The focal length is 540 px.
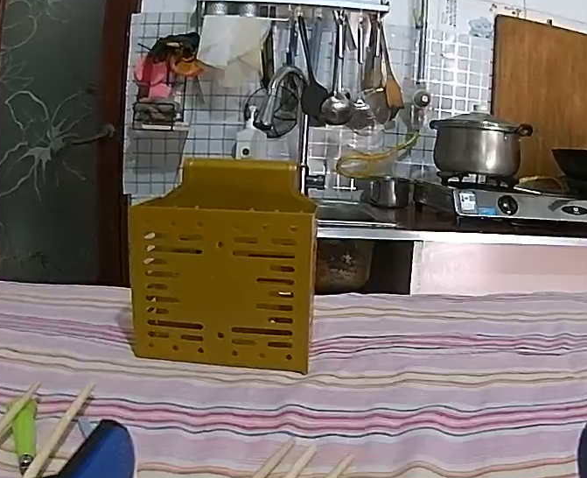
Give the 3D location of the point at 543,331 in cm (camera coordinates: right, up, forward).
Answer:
(25.9, -9.5, 51.2)

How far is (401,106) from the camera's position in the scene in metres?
1.675

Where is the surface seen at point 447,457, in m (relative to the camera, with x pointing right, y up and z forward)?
(0.092, -0.133, 0.300)

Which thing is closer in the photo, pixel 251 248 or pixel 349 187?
pixel 251 248

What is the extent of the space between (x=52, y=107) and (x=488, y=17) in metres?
1.540

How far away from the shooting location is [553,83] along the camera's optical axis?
1728 millimetres

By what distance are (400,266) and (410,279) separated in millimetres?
42

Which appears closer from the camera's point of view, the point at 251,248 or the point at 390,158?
the point at 251,248

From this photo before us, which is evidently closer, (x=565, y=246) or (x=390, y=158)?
(x=565, y=246)

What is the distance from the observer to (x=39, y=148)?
5.615ft

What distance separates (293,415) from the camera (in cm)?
35.0

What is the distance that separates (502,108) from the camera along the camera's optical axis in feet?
5.671

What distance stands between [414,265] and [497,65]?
91.8cm

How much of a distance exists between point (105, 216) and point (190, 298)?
143.1 centimetres

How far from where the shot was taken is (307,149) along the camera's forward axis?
1669 mm

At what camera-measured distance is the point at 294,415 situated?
0.350 m

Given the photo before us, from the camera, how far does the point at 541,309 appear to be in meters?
0.578

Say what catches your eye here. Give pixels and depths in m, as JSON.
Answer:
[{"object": "gas stove", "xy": [561, 205], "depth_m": 1.304}]
